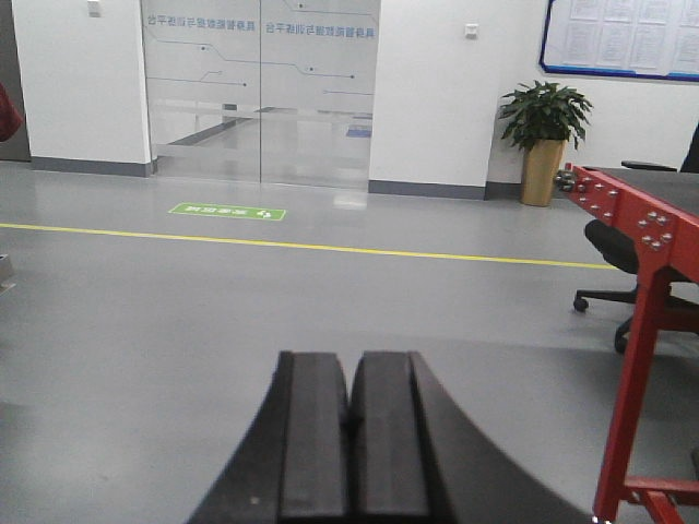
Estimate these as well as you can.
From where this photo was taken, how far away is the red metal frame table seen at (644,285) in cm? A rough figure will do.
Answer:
109 cm
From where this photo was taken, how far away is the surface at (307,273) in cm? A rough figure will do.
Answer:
265 cm
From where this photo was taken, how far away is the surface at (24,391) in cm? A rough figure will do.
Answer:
163 cm
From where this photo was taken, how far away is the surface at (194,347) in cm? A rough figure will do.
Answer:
193 cm
